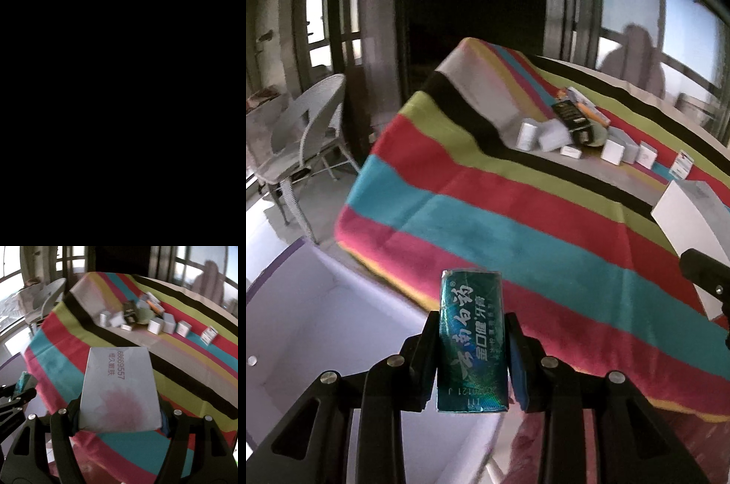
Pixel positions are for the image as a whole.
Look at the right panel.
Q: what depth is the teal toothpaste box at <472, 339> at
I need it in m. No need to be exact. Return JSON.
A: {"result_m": 0.09}
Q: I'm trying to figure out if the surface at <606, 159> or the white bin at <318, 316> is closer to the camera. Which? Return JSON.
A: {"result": "white bin at <318, 316>"}
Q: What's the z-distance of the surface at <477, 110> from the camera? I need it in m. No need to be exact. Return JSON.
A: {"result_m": 0.28}
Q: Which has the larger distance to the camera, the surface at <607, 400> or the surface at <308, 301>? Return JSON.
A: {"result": "surface at <308, 301>"}
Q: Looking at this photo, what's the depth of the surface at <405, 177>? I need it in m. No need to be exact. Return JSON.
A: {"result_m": 0.23}
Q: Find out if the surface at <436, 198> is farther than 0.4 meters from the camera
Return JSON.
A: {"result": false}
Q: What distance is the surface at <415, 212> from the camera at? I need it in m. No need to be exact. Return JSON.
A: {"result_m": 0.20}
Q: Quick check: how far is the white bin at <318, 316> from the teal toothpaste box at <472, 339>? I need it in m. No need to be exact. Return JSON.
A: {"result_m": 0.29}
